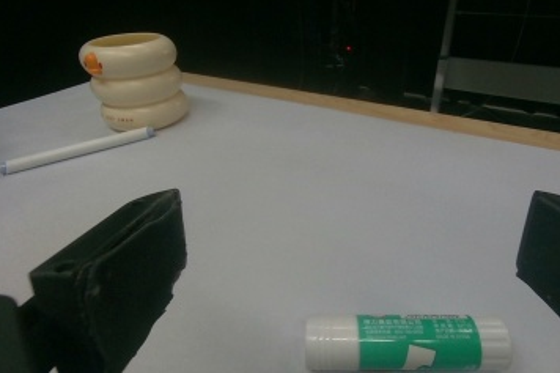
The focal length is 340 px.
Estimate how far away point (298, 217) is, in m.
0.272
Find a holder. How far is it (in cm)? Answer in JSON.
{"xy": [134, 82], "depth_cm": 37.8}
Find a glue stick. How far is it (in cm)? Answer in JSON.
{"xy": [408, 343], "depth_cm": 15.9}
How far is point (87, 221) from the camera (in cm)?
27.3
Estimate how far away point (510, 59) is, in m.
1.540
